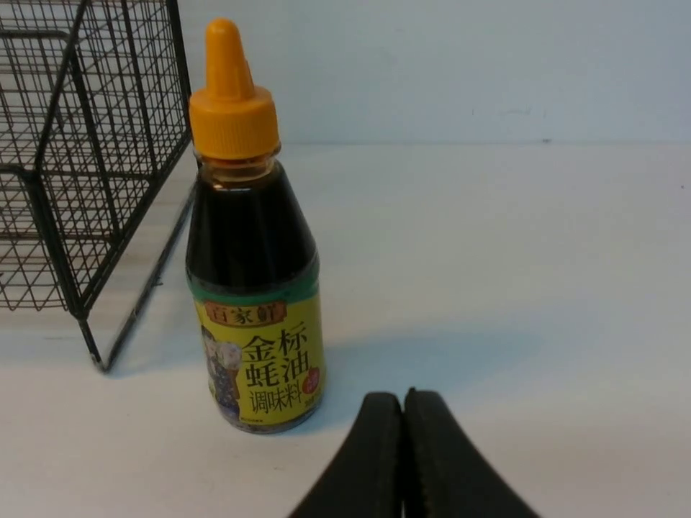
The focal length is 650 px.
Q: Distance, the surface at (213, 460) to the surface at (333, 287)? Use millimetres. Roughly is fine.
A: 147 millimetres.
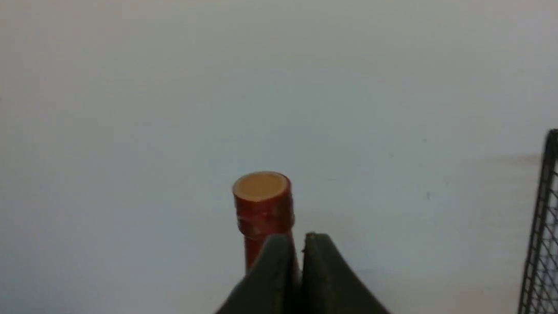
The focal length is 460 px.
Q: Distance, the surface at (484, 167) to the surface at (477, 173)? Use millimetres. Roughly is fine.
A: 6 millimetres.
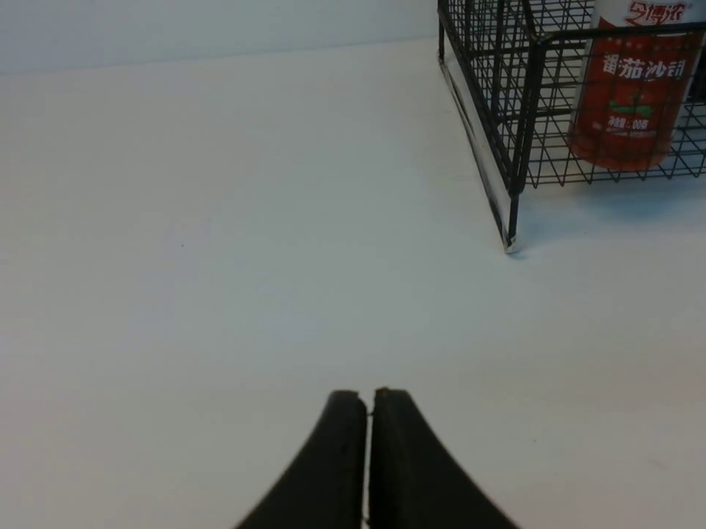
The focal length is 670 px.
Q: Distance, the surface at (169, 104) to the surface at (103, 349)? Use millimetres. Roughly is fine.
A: 245 millimetres.
